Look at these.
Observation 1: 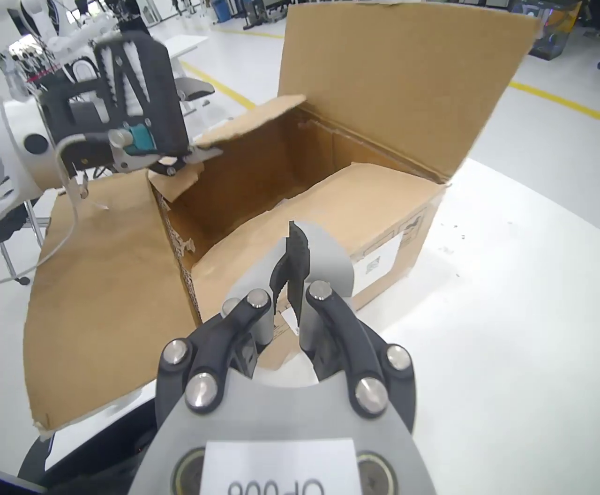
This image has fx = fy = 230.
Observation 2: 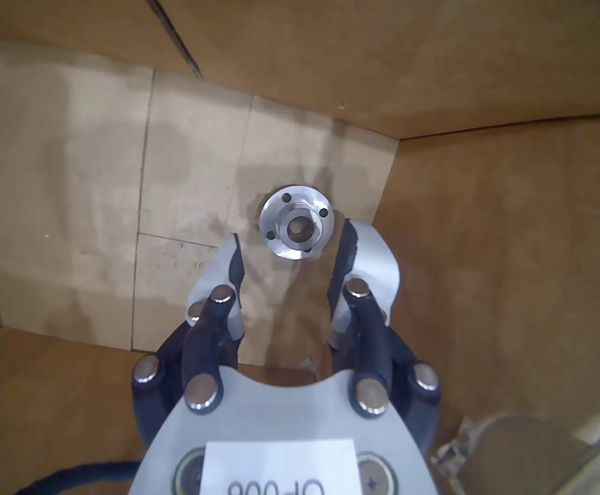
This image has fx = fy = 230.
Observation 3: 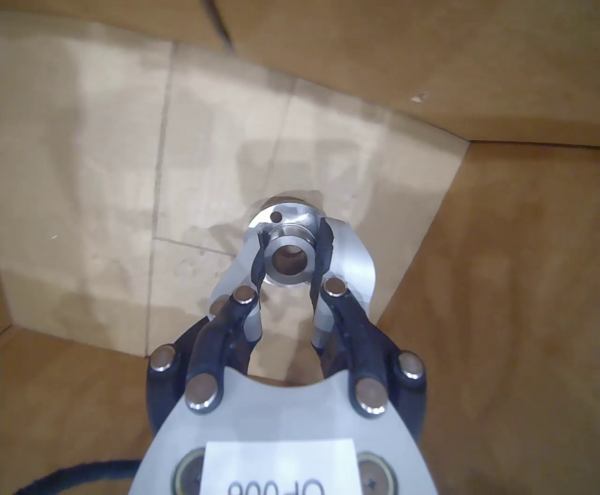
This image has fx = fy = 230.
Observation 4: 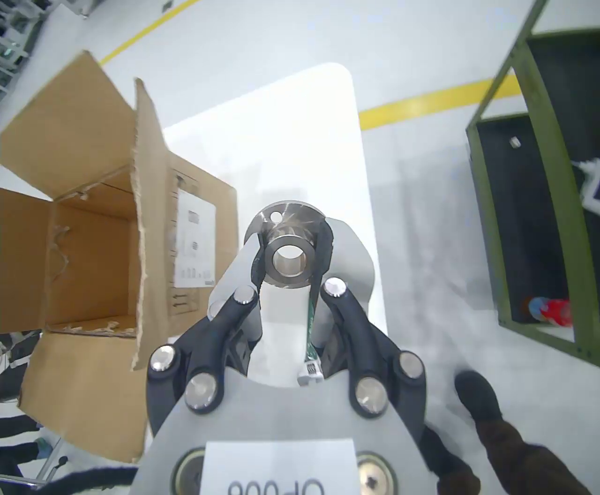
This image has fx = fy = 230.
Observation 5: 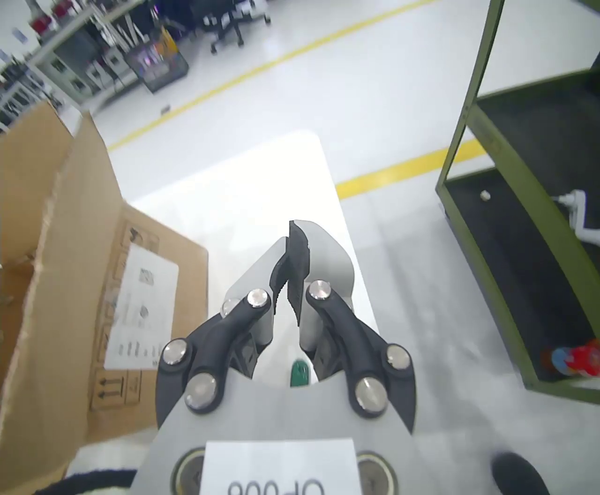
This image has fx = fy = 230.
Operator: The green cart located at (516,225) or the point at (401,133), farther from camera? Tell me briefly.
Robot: The point at (401,133).
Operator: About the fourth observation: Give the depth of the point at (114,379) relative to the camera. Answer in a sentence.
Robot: It's about 27.0 centimetres away.
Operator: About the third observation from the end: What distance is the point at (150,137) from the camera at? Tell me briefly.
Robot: Somewhere near 12.1 centimetres.
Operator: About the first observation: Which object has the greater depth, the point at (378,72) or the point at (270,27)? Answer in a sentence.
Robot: That's the point at (270,27).
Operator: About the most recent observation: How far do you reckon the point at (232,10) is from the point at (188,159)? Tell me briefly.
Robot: Just about 175.6 centimetres.
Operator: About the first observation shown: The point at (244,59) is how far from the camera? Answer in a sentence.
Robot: The depth is 293.2 centimetres.
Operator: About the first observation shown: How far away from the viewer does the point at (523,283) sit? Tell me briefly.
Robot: Around 26.3 centimetres.
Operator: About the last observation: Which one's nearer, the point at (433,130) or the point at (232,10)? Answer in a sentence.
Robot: The closer one is the point at (433,130).
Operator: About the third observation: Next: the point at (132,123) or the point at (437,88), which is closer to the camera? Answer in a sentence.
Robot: The point at (437,88) is in front.
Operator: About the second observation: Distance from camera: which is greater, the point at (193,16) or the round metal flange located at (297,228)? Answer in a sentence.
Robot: The more distant is the round metal flange located at (297,228).
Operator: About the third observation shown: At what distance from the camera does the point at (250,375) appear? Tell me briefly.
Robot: Estimated at 19.5 centimetres.
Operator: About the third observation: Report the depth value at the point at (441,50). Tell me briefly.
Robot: About 5.4 centimetres from the camera.
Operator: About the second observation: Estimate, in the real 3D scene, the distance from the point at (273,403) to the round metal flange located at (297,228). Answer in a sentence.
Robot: I get 12.2 centimetres.
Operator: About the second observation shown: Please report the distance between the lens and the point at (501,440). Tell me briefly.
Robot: 6.7 centimetres, roughly.
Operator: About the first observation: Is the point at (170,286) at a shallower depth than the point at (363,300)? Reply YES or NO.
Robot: YES
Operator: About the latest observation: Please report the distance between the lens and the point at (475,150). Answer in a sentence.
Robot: The camera is 93.2 centimetres from the point at (475,150).
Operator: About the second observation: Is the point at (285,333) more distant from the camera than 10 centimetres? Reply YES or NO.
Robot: YES
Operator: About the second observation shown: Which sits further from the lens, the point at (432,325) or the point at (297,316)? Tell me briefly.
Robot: The point at (297,316), I'd say.
